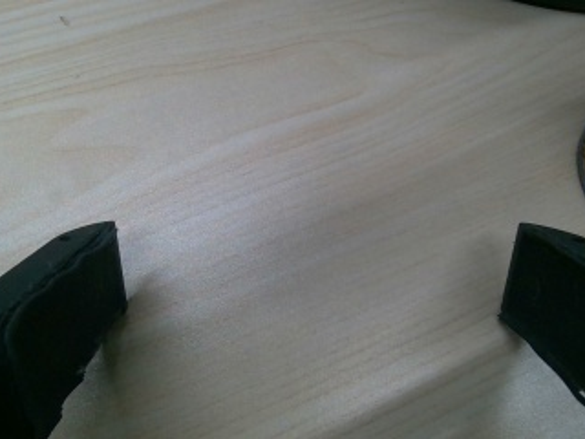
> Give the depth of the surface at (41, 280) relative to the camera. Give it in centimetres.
It's 6.3 centimetres away.
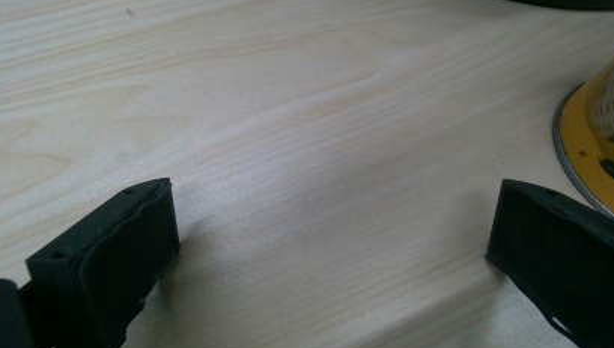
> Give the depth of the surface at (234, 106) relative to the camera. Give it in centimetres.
It's 13.0 centimetres away.
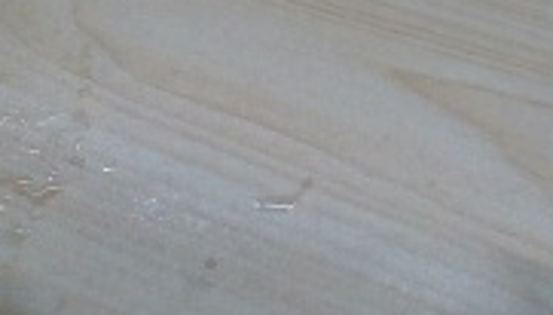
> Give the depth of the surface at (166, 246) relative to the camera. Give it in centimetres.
It's 10.6 centimetres away.
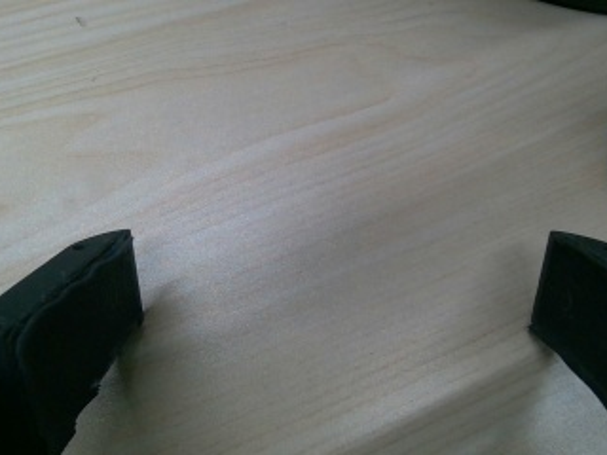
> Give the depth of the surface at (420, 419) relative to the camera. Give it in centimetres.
It's 9.6 centimetres away.
